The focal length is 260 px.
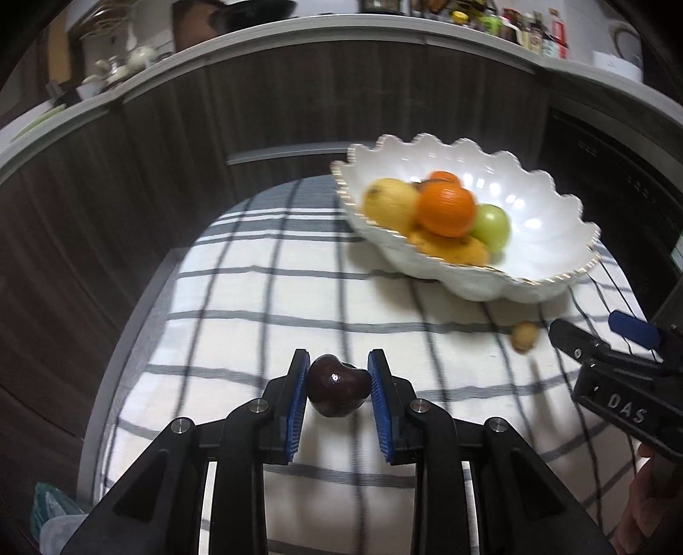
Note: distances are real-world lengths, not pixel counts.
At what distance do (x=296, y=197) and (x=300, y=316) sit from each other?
20.3cm

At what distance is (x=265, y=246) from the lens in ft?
0.873

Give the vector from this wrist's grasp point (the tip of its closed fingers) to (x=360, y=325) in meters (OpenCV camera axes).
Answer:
(0.016, -0.008, 0.063)

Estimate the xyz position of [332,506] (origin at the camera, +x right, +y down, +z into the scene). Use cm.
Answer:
(-0.3, 11.9, 10.8)

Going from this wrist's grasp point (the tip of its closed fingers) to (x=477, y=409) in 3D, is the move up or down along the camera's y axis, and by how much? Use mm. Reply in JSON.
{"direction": "down", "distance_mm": 43}

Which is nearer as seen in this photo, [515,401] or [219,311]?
[515,401]

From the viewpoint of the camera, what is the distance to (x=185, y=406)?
14.8 centimetres

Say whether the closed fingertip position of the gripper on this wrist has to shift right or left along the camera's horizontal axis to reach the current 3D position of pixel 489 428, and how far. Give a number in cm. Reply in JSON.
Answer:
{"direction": "right", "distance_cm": 4.5}

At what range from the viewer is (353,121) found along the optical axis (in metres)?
0.623

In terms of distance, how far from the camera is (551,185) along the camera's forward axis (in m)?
0.233

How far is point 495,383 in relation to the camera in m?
0.152

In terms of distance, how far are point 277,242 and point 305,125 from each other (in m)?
0.552

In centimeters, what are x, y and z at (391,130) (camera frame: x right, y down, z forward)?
(15.0, -45.1, 63.4)

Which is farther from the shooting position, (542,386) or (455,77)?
(455,77)

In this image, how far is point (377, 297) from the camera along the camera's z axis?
8.31 inches

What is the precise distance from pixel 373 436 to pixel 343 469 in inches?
1.05

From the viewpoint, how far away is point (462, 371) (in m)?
0.162

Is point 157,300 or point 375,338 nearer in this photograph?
point 375,338

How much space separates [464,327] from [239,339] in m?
0.174

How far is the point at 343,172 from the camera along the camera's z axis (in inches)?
9.43

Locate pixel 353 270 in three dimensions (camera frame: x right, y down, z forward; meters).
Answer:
(0.013, -0.017, 0.235)

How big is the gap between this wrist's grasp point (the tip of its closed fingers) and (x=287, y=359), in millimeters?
59

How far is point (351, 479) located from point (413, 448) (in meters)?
0.086

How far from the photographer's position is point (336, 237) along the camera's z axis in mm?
270

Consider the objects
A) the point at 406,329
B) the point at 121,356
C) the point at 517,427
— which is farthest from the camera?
the point at 121,356

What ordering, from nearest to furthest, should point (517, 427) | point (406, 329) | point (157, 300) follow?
point (517, 427) < point (406, 329) < point (157, 300)

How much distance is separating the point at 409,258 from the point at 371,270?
0.068 m
